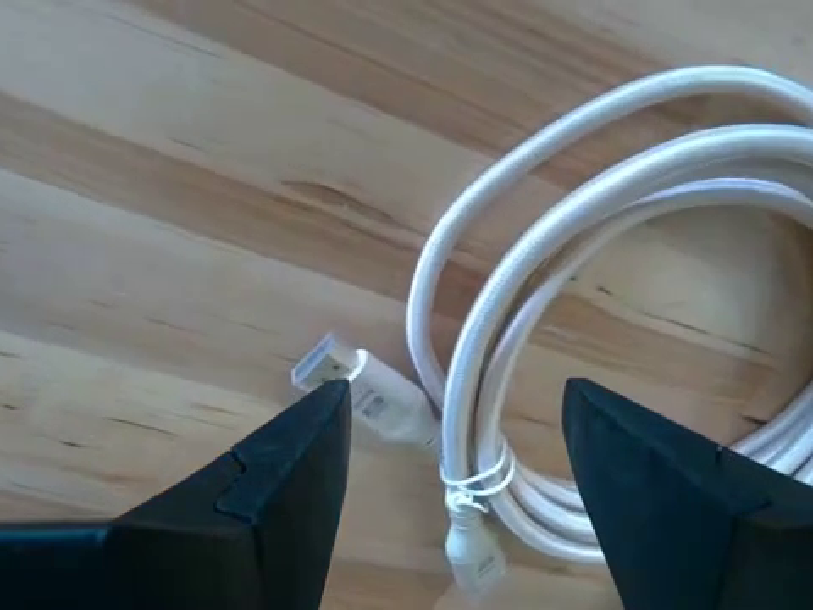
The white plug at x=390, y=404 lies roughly 5.8 cm from the fingertips.
